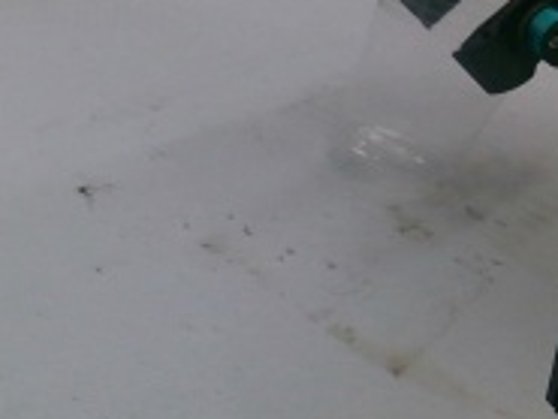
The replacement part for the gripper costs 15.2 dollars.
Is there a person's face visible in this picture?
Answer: No, there isn't.
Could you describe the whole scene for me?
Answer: The blurry view shows a pale, whitish surface scattered with dark specks and brownish smudges. Something transparent with a shiny highlight shows toward the upper right, near dark pieces and a bit of teal at the edge. Another dark shape peeks in at the lower right edge.
Please tell me the depth of the table at (40, 134) as seen from the camera. I need it in millimeters. Leave out the unit.
Answer: 253
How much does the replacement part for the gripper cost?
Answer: The replacement part costs 15.2 dollars.
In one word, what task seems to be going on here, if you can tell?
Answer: Unclear
